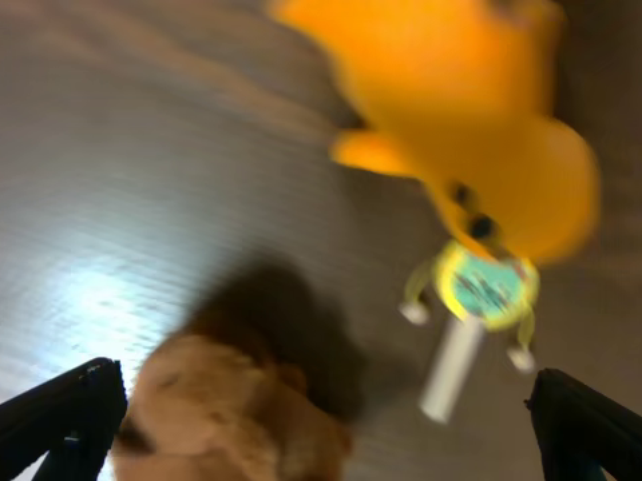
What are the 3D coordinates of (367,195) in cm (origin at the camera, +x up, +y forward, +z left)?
(2.2, 21.6, -2.3)

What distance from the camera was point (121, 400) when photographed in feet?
0.32

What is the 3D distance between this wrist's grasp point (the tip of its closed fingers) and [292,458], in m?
0.10

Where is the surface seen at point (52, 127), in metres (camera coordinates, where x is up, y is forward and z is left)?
(0.052, 0.200, 0.124)

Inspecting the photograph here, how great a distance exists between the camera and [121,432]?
0.17 meters

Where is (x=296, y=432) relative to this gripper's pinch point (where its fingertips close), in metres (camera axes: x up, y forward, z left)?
(-0.047, 0.089, 0.011)

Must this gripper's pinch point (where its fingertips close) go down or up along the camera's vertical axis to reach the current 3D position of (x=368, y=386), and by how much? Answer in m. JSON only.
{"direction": "down", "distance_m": 0.045}

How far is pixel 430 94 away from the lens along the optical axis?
154 mm

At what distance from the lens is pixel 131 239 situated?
8.34 inches

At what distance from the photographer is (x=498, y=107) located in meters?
0.15

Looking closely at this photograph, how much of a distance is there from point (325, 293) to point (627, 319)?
0.17 m

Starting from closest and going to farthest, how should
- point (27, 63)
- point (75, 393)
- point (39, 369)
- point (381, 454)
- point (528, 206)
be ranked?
1. point (75, 393)
2. point (528, 206)
3. point (27, 63)
4. point (39, 369)
5. point (381, 454)

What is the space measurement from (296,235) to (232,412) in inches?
3.44

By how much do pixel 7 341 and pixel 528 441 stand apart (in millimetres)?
288

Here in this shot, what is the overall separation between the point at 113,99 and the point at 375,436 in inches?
8.64

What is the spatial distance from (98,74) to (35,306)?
0.12 meters

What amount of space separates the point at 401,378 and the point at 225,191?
13.6 centimetres

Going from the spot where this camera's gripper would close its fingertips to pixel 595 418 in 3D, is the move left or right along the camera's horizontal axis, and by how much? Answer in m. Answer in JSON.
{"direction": "right", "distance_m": 0.047}

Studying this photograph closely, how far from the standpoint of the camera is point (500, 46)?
0.476ft

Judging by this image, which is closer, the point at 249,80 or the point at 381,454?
the point at 249,80

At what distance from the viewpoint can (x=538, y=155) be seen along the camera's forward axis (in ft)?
0.53

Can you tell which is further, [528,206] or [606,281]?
[606,281]

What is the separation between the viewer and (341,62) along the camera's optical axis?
160 mm

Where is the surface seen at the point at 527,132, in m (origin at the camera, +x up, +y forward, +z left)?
(0.039, 0.157, -0.075)

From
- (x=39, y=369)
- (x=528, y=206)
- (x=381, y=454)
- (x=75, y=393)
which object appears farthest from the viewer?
(x=381, y=454)

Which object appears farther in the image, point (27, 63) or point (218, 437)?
point (27, 63)

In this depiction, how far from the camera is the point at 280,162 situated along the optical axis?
0.21 metres
